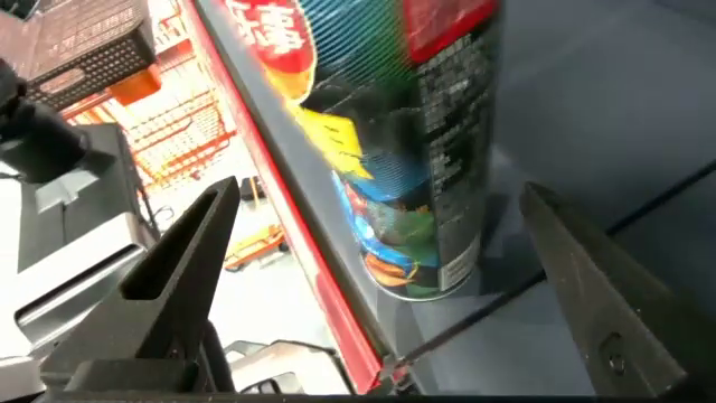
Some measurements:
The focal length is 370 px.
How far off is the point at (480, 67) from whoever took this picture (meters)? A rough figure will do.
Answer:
Roughly 0.09 m.
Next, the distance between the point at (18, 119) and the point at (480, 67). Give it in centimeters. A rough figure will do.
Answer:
Roughly 53 cm.
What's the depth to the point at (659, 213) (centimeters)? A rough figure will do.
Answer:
Roughly 20 cm.
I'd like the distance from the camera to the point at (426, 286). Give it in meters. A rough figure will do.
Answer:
Roughly 0.18 m.
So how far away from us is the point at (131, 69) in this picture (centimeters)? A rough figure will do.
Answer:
Roughly 64 cm.
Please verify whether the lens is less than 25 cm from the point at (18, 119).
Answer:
No.
